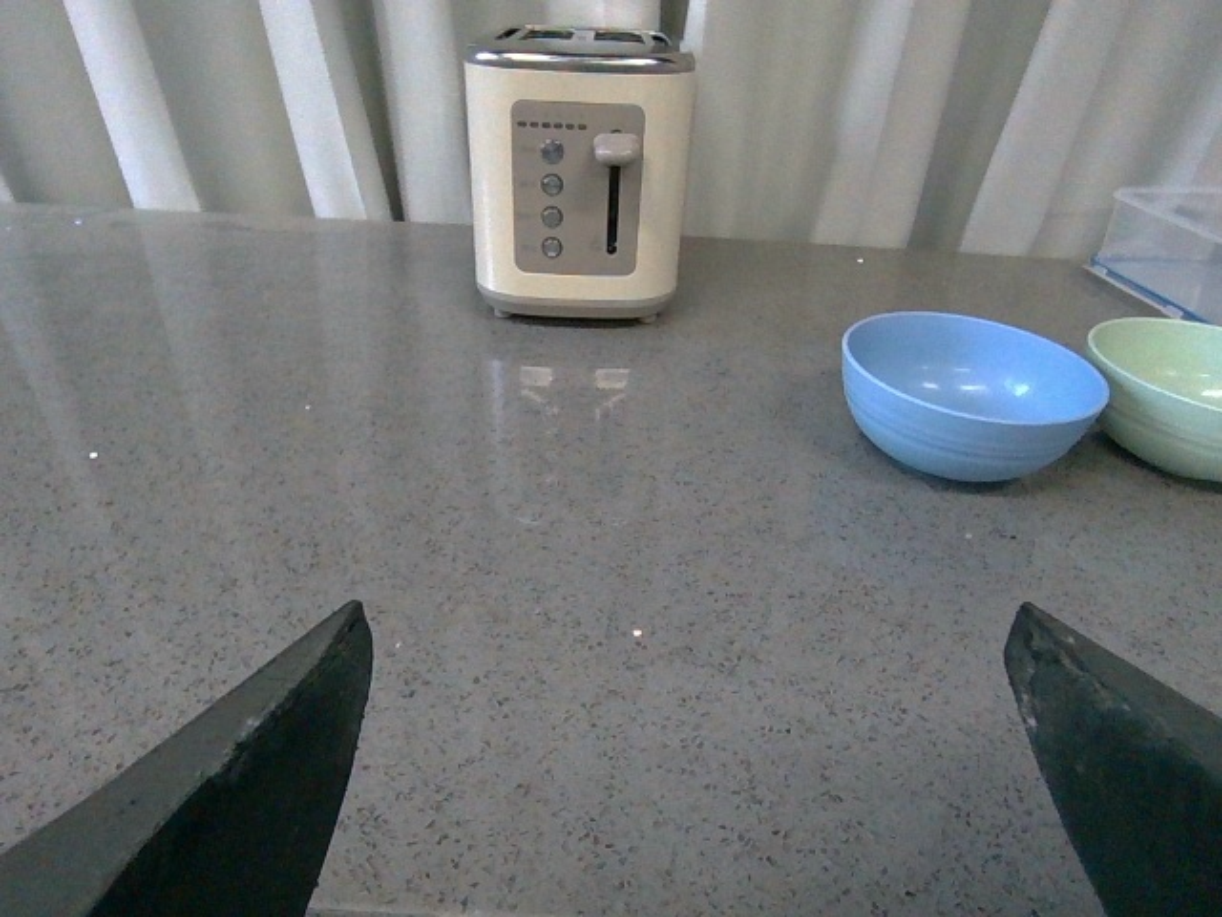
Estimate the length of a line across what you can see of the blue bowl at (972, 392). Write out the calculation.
Real size ≈ 11.8 cm
Edges: (843, 372), (1090, 427)
Size in pixels = √((1090 - 843)² + (427 - 372)²) = 253 px
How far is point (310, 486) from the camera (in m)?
0.382
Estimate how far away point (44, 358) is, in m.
0.492
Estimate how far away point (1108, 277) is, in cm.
72.3
